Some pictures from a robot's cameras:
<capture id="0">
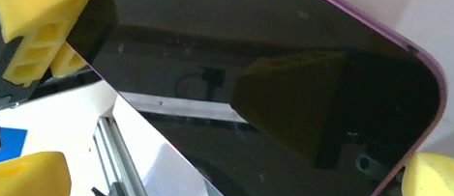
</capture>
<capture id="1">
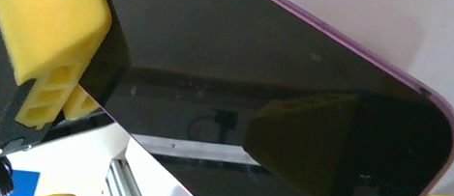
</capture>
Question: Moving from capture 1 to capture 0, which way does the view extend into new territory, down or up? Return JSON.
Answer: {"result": "down"}

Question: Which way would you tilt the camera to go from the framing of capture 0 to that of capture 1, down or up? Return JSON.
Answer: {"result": "up"}

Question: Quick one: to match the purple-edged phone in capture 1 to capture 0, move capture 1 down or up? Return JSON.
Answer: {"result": "up"}

